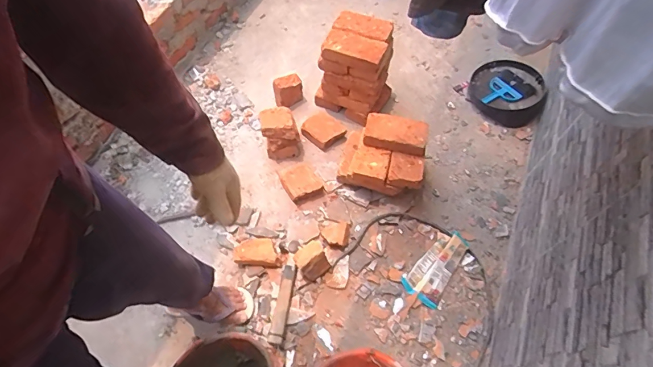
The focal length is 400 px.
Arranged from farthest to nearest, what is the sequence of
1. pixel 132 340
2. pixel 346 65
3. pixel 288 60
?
pixel 288 60 → pixel 346 65 → pixel 132 340

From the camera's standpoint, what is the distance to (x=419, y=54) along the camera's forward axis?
1666 millimetres

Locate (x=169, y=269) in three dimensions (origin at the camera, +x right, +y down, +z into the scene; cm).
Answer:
(-25.3, 13.8, 64.3)

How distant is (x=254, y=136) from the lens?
4.771 ft

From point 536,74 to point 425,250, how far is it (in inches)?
32.20

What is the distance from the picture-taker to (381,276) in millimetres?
1192

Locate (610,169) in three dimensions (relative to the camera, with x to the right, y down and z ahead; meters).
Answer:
(0.584, -0.030, 0.820)

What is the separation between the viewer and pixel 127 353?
1.063 metres

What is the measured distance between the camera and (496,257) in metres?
1.220

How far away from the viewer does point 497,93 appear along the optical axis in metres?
1.491

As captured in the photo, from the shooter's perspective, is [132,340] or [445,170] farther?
[445,170]

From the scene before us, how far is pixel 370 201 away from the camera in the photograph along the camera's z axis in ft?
4.306

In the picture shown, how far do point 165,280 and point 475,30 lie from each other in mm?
1696

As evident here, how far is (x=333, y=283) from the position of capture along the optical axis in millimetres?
1166

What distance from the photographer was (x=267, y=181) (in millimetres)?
1368

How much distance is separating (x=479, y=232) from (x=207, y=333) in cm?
87.2

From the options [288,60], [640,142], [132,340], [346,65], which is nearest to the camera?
[640,142]

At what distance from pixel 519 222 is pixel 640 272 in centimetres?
65.8

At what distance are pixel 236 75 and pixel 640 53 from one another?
145.5cm

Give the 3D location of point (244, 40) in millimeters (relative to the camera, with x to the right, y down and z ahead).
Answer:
(-356, -627, 1737)

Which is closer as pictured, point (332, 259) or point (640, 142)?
point (640, 142)

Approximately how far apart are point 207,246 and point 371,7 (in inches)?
51.08

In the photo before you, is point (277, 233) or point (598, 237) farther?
point (277, 233)
